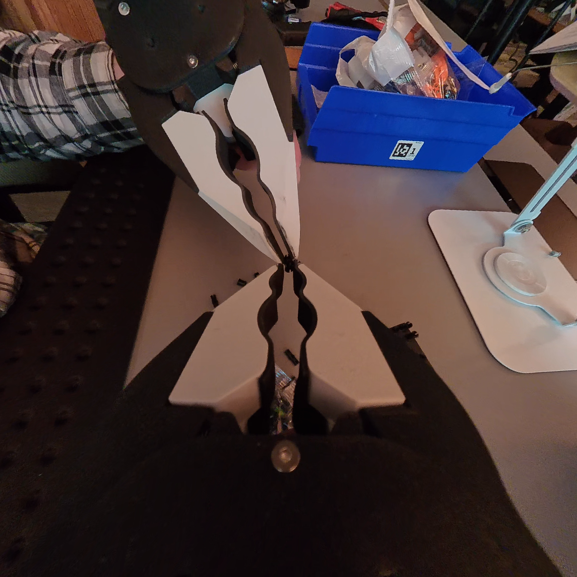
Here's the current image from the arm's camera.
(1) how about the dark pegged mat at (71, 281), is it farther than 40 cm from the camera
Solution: nope
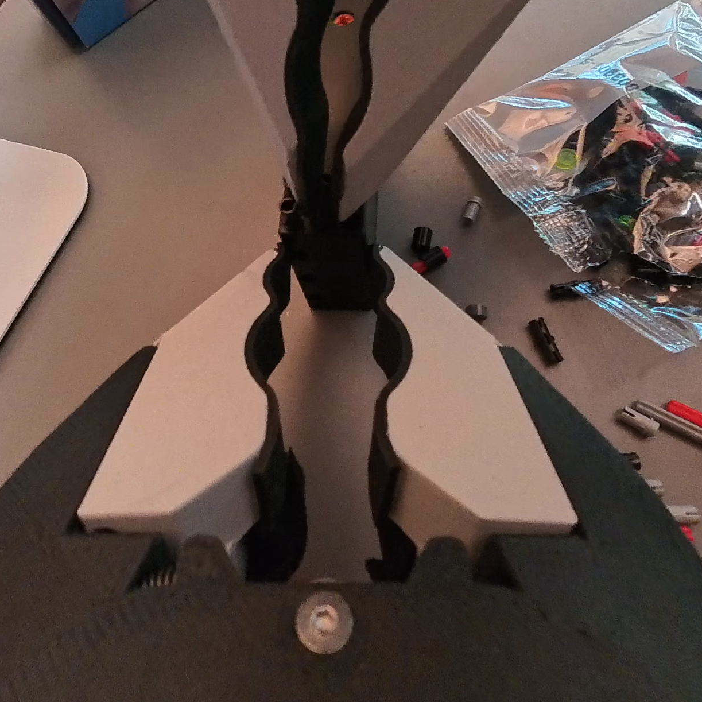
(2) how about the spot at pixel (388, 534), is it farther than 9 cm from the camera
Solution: yep
